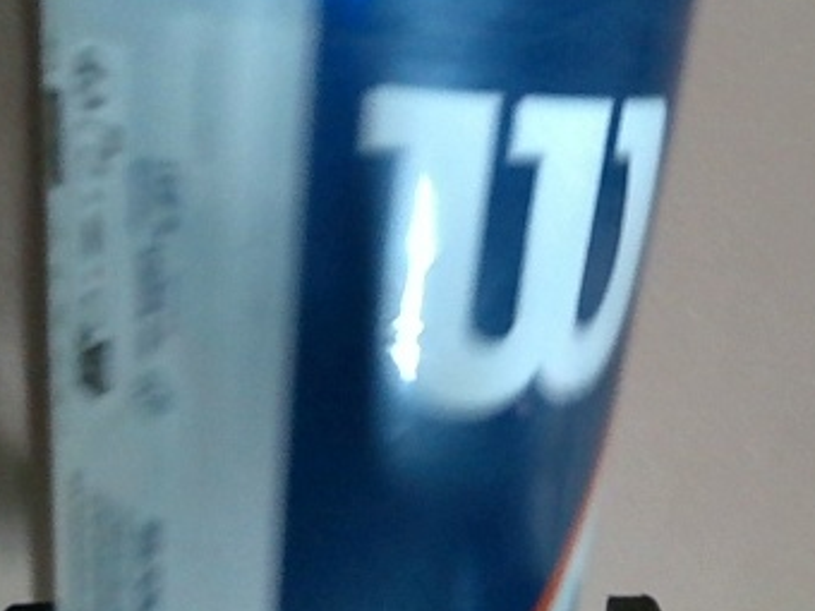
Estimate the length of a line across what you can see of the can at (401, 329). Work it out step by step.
Real size ~ 8.1 cm
Opposite edges: (51, 329), (626, 329)
Apparent size = 626 - 51 = 575 px
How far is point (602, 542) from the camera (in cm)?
19.9
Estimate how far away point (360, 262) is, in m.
0.103
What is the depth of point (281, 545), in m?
0.112
